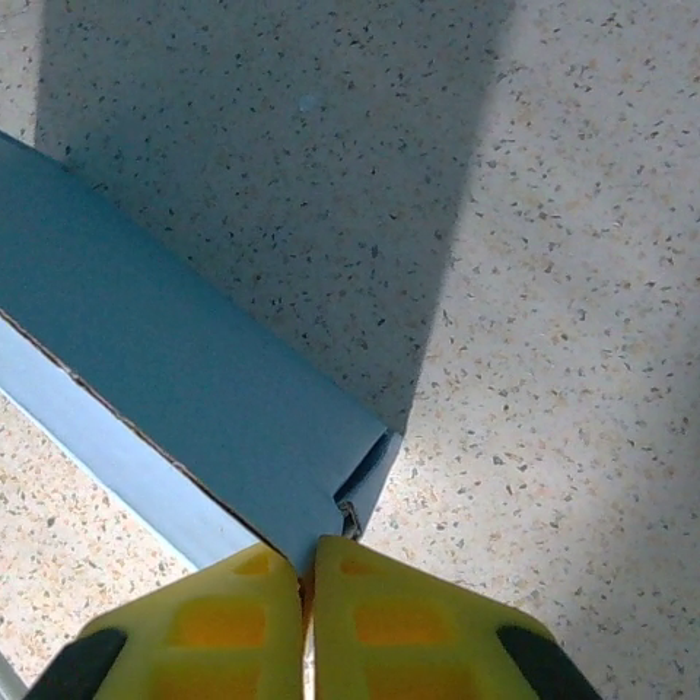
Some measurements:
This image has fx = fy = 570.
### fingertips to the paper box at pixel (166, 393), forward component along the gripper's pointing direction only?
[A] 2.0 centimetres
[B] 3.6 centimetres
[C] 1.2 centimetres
B

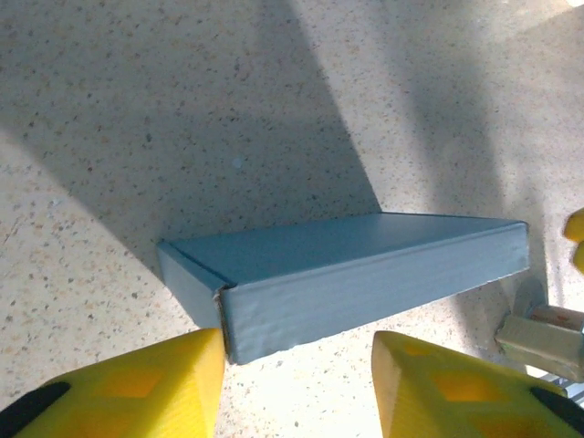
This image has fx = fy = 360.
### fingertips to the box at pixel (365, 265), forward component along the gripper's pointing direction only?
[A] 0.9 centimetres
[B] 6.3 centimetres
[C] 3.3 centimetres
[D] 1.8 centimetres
B

